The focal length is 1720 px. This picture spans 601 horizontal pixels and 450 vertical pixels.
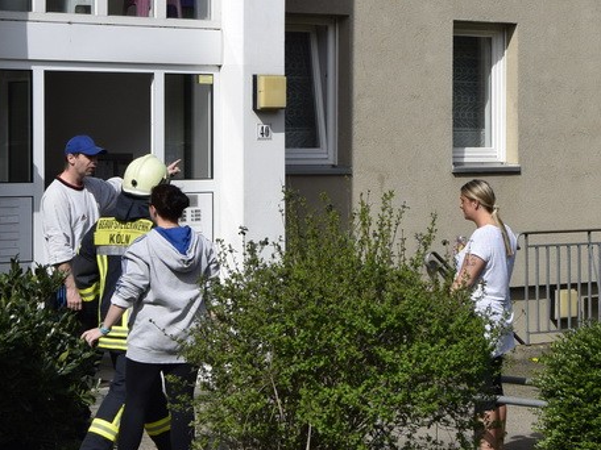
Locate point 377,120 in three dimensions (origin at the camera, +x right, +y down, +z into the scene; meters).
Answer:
(0.72, -0.98, 16.10)

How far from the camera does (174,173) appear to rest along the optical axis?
13.5 m

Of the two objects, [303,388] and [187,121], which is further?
[187,121]

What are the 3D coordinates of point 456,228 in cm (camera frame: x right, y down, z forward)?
(153, 3, 1680)

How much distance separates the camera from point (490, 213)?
10.4m

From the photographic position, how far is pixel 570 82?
1774 cm

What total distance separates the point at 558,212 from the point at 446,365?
34.1ft

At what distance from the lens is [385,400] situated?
7508 millimetres

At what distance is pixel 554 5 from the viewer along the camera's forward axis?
57.7 ft

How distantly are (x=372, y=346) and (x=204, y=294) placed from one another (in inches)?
40.1

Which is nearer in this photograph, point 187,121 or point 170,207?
point 170,207

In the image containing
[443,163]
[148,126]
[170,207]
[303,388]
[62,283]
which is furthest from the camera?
[443,163]

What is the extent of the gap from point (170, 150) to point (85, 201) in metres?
2.77

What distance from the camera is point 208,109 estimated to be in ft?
47.2

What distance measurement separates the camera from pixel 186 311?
9.09m

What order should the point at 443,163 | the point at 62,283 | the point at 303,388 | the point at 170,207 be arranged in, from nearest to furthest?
the point at 303,388, the point at 170,207, the point at 62,283, the point at 443,163

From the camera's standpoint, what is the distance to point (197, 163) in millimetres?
14405

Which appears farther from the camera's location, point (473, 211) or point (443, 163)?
point (443, 163)

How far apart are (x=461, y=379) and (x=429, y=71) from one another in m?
9.03

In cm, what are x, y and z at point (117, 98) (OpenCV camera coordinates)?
(-148, -103, 1401)

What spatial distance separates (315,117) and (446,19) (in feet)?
5.60

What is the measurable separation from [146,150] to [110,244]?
2.98m

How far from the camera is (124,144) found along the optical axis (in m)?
14.1
